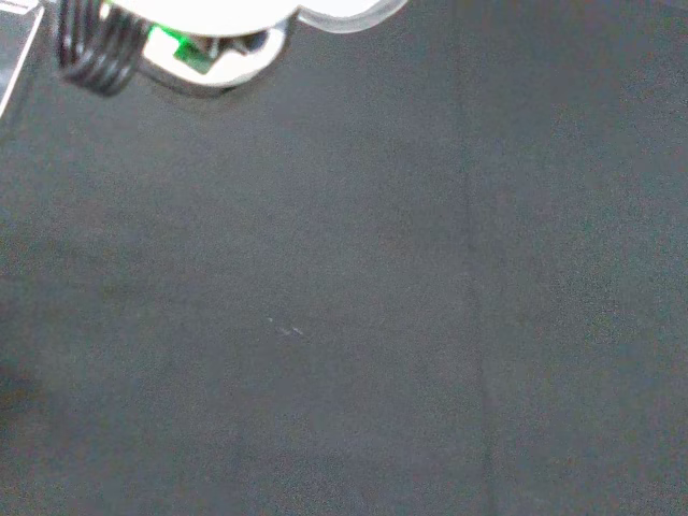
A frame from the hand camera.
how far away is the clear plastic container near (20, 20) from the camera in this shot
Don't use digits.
thirty-eight centimetres
